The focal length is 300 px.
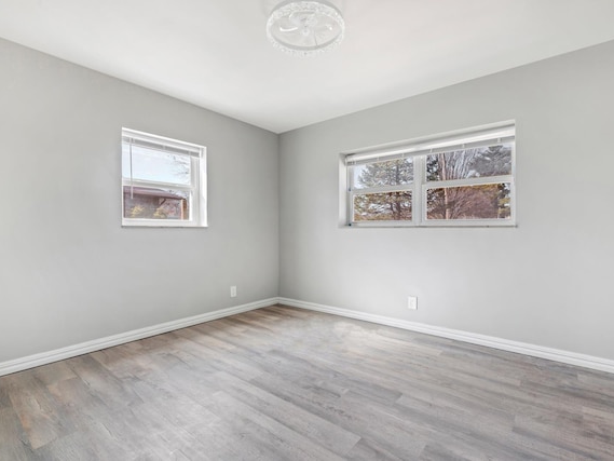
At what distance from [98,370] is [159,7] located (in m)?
2.54

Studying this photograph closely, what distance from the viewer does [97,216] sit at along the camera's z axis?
2.59m

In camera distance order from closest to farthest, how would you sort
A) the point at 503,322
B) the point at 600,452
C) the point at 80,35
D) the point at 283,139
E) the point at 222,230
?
the point at 600,452
the point at 80,35
the point at 503,322
the point at 222,230
the point at 283,139

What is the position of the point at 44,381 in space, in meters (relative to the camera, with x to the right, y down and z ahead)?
(-1.81, 1.04, 2.05)

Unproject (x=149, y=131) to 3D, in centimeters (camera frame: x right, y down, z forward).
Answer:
(-157, -99, 295)

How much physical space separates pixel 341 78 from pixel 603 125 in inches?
81.4

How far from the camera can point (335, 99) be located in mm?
3185

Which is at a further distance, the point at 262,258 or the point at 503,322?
the point at 262,258

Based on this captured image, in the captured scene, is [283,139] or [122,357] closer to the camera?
[122,357]

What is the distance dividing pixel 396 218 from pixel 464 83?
1453 millimetres

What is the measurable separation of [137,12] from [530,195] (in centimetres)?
321

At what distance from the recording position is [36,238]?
2.28 meters

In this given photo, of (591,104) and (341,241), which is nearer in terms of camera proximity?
(591,104)

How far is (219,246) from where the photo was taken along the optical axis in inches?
141

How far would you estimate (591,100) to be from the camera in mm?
2263

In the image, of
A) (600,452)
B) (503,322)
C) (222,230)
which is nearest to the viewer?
(600,452)

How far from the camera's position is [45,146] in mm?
2340

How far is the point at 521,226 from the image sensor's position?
8.30 ft

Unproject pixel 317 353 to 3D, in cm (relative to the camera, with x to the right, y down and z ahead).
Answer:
(9, 105, 253)

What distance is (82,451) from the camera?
4.60 feet

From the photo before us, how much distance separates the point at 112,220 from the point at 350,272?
253 cm

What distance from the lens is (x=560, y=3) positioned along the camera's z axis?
1.83 m

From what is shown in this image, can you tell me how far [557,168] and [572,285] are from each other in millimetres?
932
